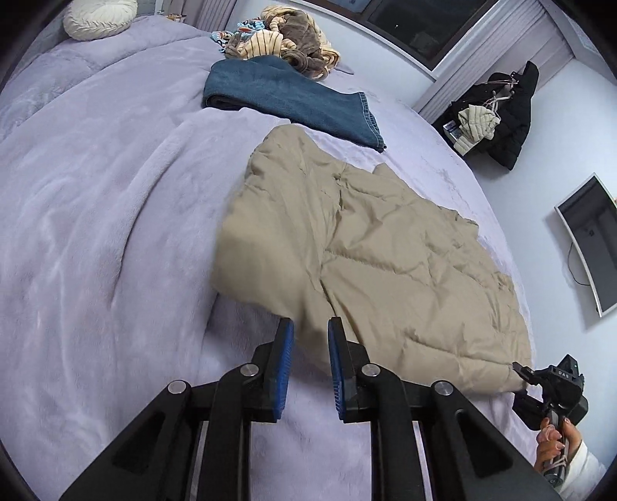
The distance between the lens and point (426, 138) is 0.897 m.
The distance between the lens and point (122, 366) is 0.131 m.
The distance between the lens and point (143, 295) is 0.164 m.
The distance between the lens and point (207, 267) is 0.203 m.
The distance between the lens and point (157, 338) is 0.156 m.
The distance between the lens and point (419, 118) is 1.108 m.
